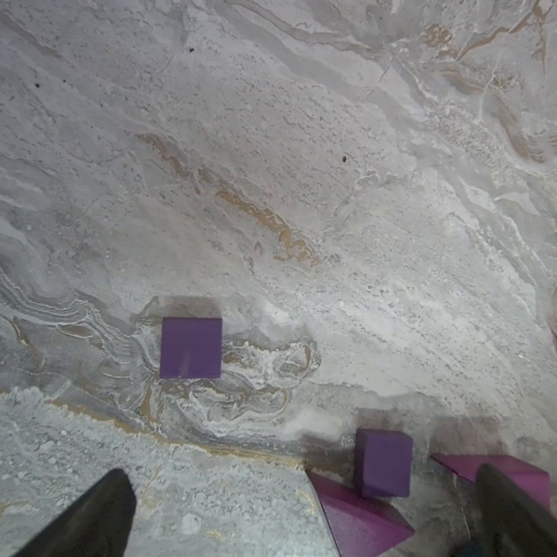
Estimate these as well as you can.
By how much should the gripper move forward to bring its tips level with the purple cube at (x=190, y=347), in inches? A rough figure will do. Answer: Around 3 in forward.
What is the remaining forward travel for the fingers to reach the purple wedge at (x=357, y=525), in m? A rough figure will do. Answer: Estimated 0.04 m.
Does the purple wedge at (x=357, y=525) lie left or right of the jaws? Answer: Should be right.
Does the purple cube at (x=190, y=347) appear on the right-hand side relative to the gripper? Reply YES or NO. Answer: NO
